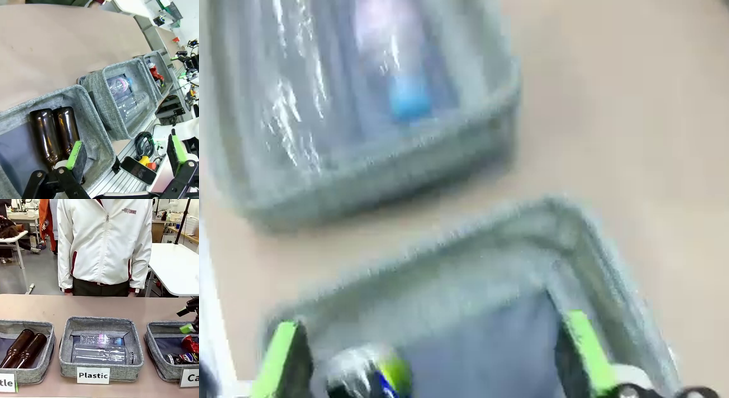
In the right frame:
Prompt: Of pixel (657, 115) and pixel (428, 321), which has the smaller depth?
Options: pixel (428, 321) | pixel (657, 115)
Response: pixel (428, 321)

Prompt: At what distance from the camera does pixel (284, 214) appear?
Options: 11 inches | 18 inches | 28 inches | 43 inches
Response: 11 inches

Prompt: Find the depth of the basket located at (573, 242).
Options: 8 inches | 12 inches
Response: 12 inches

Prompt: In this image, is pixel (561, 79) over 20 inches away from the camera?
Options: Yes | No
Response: No

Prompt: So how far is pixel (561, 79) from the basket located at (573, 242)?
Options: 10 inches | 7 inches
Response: 7 inches

